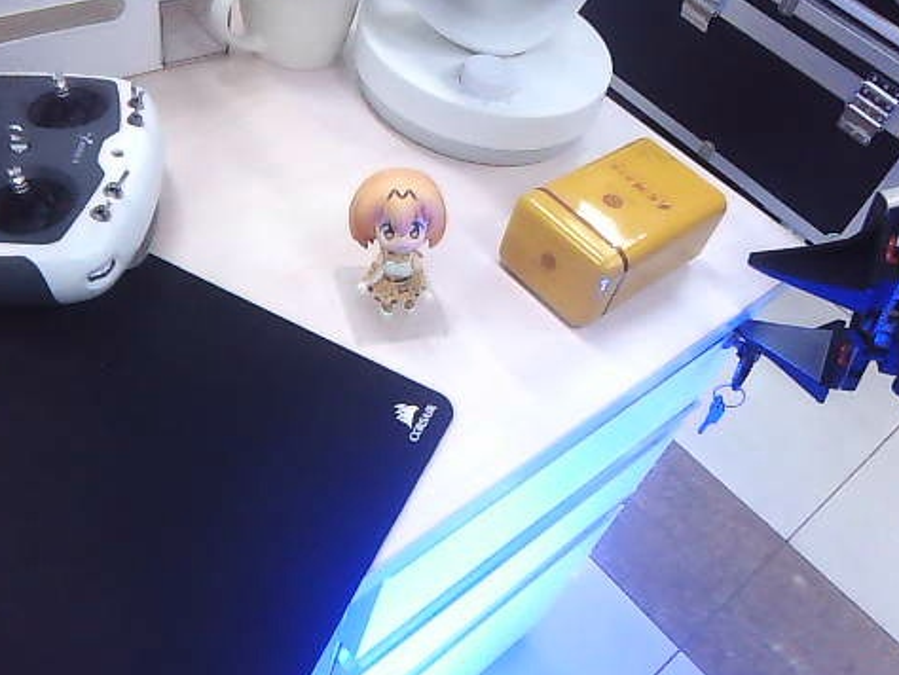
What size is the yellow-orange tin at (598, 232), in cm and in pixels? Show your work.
Real size ≈ 14.8 cm
Endpoints: (519, 283), (695, 171)
Size in pixels = √((695 − 519)² + (283 − 171)²) = 209 px
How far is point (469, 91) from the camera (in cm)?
62.6
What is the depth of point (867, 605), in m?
1.365
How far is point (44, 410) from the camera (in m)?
0.448
